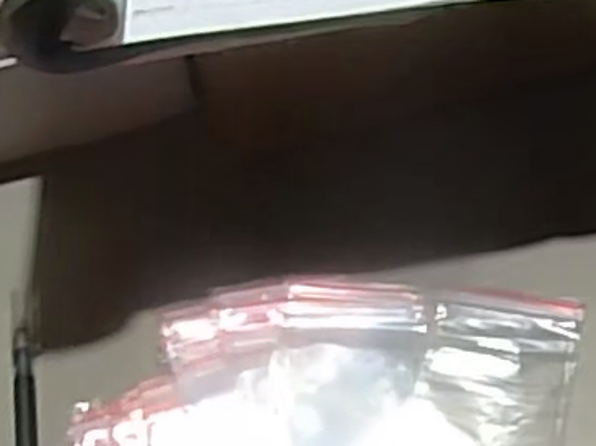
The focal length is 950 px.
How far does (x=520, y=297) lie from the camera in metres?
0.429

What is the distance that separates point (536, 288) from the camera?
43.2cm

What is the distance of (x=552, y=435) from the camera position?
0.376 metres

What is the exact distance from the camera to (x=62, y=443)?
41.0 cm

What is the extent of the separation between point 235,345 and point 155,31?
0.138m

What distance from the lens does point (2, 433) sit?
1.373 feet

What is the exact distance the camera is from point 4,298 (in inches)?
18.79

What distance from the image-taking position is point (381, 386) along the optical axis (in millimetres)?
400

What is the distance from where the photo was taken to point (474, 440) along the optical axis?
38.0 cm

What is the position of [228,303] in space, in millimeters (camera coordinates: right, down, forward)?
(-31, 36, 439)

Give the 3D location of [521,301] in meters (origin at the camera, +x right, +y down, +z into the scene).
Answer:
(0.100, 0.035, 0.426)

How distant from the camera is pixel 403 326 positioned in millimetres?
422

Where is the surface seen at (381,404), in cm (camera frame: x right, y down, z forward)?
(3.4, 7.3, 39.4)

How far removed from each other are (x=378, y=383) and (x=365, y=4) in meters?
0.159

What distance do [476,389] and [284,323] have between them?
0.088 m

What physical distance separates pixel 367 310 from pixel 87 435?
12.9 centimetres

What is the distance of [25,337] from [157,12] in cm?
16.6

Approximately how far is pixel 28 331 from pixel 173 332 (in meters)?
0.079
